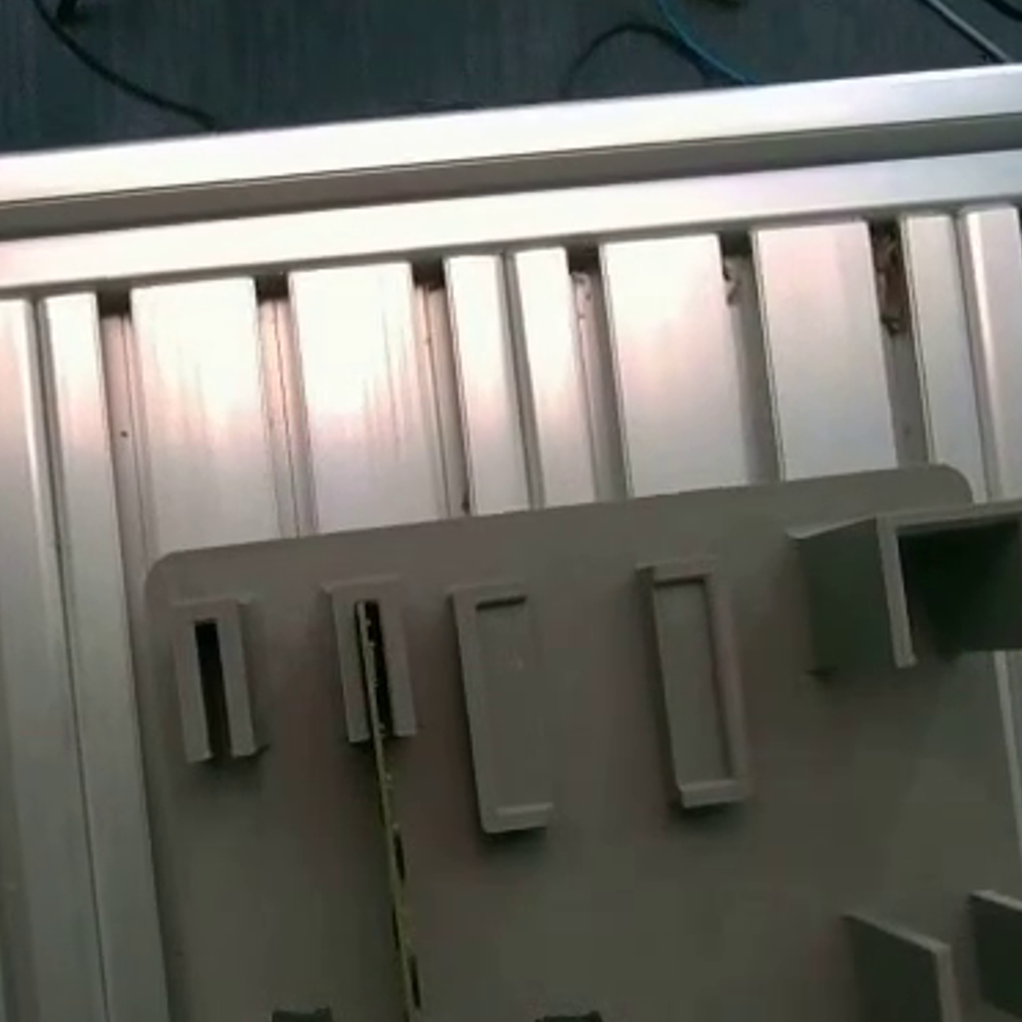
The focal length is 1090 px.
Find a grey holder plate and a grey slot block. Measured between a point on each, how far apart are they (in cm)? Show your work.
Grey holder plate: at (649, 811), depth ≈ 26.5 cm
Grey slot block: at (971, 586), depth ≈ 25.2 cm
Gap in the image plane ≈ 9.0 cm
Depth gap = 26.5 - 25.2 = 1.3 cm
Total distance = sqrt(gap in the image plane^2 + depth gap^2) = sqrt(9.0^2 + 1.3^2) = 9.1 cm
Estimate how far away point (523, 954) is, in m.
0.264
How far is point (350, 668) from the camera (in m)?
0.247
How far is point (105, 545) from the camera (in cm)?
27.1
